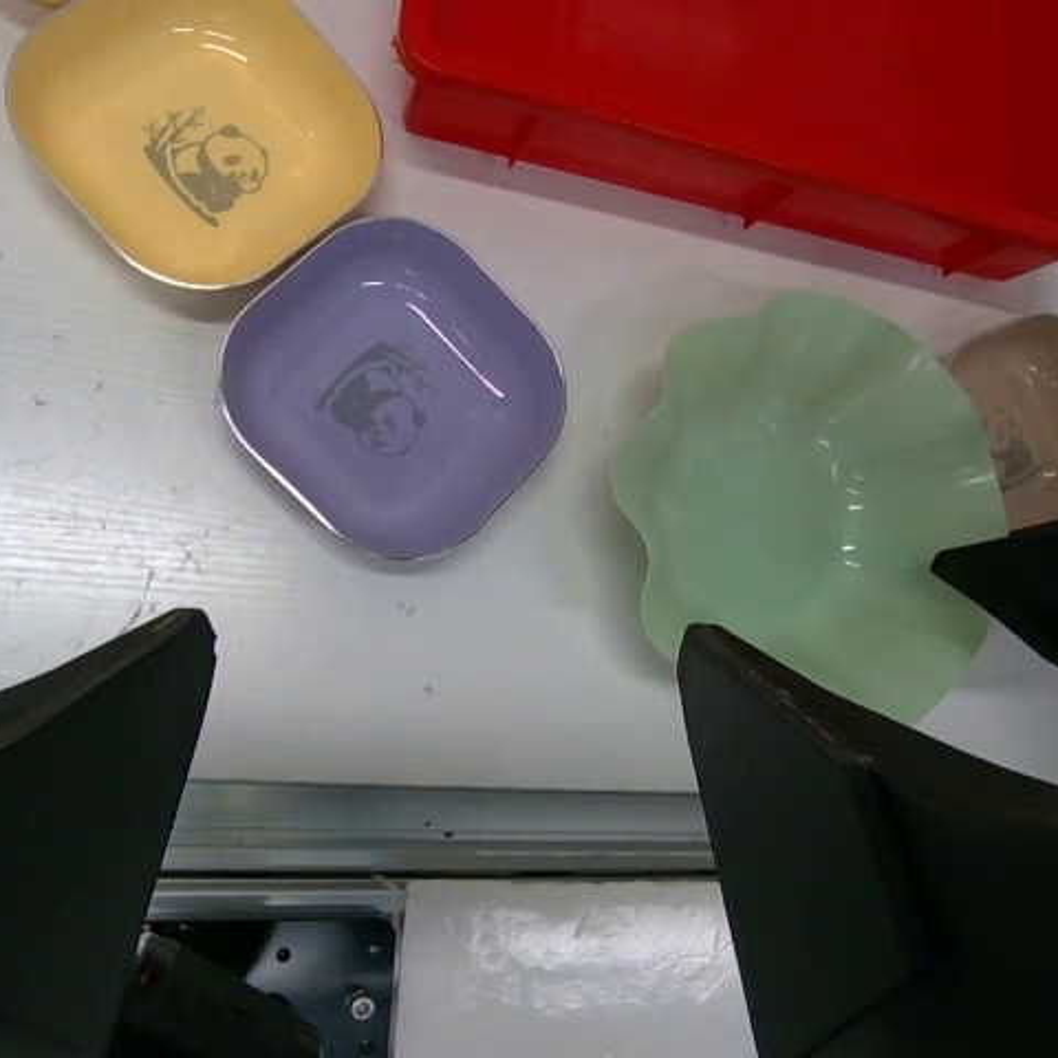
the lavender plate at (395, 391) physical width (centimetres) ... 14.4
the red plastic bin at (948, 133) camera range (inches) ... 21.9
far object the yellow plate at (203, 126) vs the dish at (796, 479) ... dish
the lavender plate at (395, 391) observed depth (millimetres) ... 428
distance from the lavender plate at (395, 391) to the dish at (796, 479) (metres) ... 0.235
